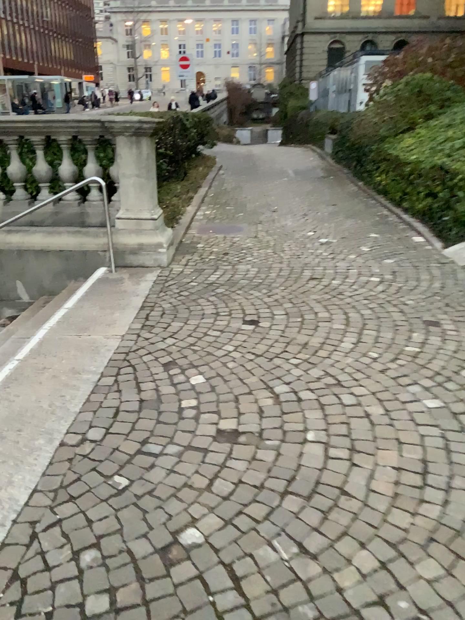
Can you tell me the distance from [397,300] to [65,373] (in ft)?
8.80

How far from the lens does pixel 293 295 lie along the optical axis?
4.41 meters

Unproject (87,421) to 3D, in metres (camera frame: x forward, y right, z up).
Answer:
(2.66, -0.75, -0.61)

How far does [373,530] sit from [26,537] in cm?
130

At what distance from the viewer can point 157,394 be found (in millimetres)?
2924

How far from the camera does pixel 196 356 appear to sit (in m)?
3.38

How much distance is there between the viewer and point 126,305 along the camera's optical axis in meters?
4.22

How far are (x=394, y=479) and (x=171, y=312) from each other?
7.65ft

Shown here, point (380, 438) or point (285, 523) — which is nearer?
point (285, 523)

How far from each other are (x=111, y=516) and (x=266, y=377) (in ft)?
4.32

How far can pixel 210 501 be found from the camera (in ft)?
6.92

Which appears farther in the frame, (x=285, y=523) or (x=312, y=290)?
(x=312, y=290)

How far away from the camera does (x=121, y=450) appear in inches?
95.9

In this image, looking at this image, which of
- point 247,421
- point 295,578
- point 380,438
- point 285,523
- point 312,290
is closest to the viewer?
point 295,578

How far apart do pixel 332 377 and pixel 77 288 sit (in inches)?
104

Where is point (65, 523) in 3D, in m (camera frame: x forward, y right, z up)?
(2.00, -0.65, -0.86)

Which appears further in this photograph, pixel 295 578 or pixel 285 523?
pixel 285 523

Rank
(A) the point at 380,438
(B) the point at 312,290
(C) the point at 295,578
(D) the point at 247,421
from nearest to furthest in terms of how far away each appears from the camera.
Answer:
(C) the point at 295,578, (A) the point at 380,438, (D) the point at 247,421, (B) the point at 312,290

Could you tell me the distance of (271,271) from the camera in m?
4.99

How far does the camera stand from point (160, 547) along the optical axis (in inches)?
74.2

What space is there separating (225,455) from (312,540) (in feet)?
2.04

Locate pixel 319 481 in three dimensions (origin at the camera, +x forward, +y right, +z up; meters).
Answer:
(2.19, 0.38, -0.76)

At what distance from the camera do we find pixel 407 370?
10.3ft
